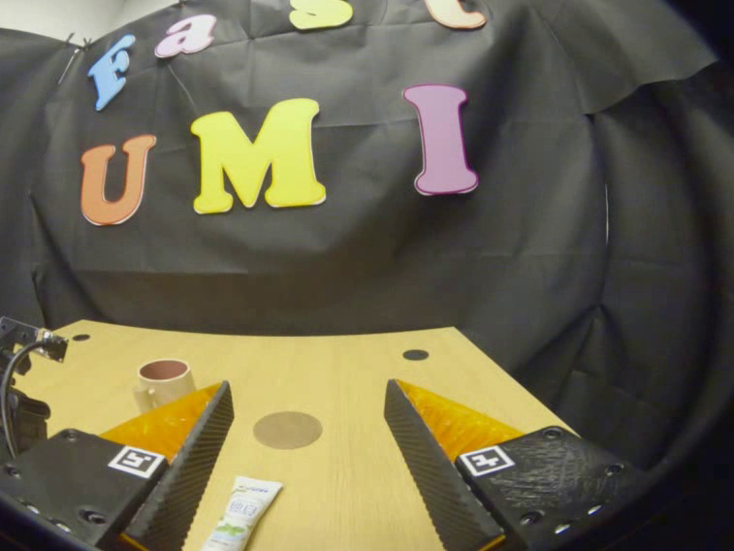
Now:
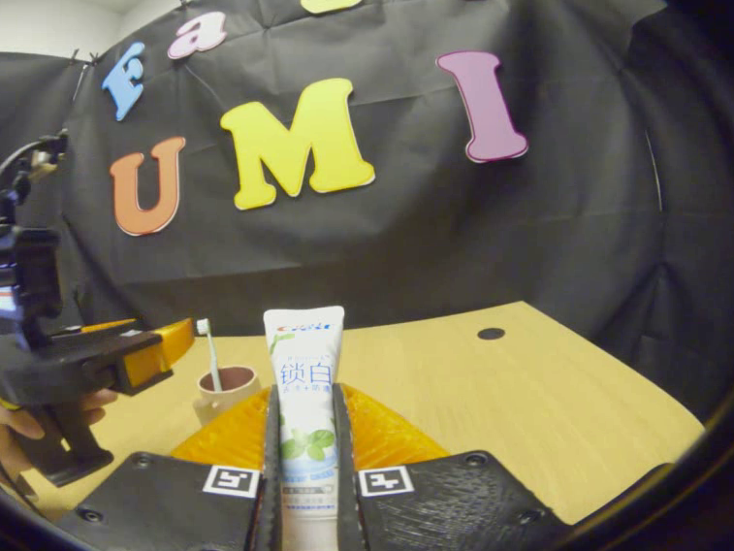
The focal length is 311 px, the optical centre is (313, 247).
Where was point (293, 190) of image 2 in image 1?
[248, 201]
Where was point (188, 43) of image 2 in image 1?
[176, 43]
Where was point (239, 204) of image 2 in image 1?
[197, 207]
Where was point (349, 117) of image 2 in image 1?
[310, 138]
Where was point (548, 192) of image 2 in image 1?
[491, 228]
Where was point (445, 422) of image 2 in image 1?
[353, 430]
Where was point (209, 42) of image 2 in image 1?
[195, 45]
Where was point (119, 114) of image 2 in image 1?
[99, 105]
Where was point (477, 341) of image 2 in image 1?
[401, 361]
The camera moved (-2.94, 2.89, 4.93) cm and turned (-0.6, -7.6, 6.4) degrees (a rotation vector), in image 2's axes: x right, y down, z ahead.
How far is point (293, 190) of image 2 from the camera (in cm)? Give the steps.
Same point in image 1: (248, 201)
Lens distortion: too large to triangulate
Depth ≈ 74.6 cm
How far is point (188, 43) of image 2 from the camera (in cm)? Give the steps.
Same point in image 1: (176, 43)
Lens distortion: too large to triangulate
Depth ≈ 81.0 cm
